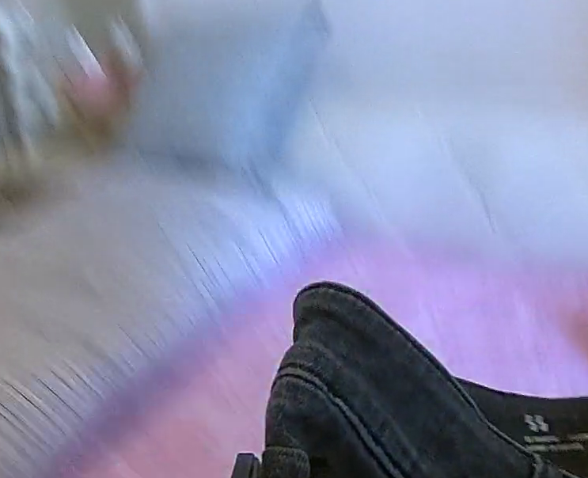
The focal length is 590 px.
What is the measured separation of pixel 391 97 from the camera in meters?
1.065

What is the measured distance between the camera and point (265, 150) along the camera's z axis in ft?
3.441

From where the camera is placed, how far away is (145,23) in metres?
1.417

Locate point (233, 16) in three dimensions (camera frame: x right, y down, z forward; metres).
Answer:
(-0.119, -0.452, 1.134)

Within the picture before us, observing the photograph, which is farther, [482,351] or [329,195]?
[329,195]

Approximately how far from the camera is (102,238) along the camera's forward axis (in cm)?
87.8

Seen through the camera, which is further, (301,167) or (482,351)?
(301,167)

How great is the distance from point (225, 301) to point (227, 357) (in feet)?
0.287

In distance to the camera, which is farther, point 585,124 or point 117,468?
point 585,124

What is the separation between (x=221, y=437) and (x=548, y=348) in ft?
1.492

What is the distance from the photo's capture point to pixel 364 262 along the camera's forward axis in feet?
3.364

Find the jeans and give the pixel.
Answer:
[400,406]

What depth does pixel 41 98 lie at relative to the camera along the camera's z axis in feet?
5.440

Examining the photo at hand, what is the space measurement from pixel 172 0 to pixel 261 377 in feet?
3.284

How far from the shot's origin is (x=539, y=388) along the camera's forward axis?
2.244 feet

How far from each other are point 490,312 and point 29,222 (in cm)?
77.5

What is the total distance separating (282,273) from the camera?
970 millimetres

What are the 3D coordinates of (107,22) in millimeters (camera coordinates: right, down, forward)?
(-496, -599, 1479)
